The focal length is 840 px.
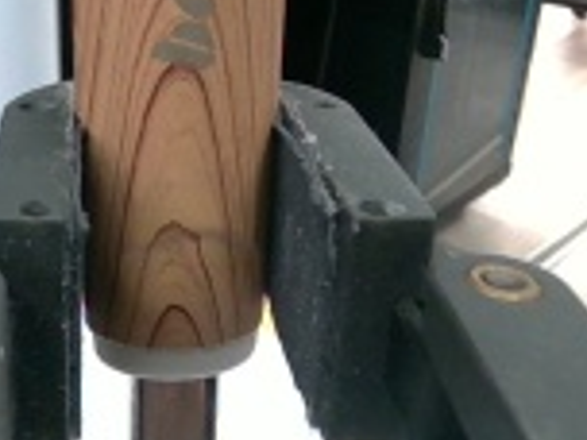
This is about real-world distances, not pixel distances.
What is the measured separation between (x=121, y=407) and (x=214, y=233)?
0.425 m

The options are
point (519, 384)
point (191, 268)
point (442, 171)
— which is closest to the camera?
point (519, 384)

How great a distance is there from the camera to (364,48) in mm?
1555

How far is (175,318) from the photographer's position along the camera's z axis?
3.78 inches

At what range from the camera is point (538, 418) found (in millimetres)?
65

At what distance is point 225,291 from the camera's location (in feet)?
0.319

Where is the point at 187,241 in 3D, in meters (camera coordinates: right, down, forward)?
(-0.012, 0.002, 0.094)

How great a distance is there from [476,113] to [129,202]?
6.464 ft

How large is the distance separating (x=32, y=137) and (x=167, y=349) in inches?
1.13

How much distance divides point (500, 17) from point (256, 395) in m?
1.526

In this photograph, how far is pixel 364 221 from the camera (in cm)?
7.9

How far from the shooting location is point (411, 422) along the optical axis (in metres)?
0.083

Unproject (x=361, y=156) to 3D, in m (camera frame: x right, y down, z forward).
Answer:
(0.007, -0.007, 0.091)

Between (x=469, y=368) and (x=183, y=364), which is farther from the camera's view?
(x=183, y=364)

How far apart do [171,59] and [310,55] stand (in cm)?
143.9

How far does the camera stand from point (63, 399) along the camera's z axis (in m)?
0.080

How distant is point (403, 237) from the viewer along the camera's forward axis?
3.16 inches

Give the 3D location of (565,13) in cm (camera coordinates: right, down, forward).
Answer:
(114.2, -89.4, 382.0)

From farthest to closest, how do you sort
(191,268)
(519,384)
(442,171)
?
(442,171)
(191,268)
(519,384)

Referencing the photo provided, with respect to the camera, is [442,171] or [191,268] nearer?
[191,268]

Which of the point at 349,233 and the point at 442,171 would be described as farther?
the point at 442,171

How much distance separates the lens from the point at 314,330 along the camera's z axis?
8.6cm
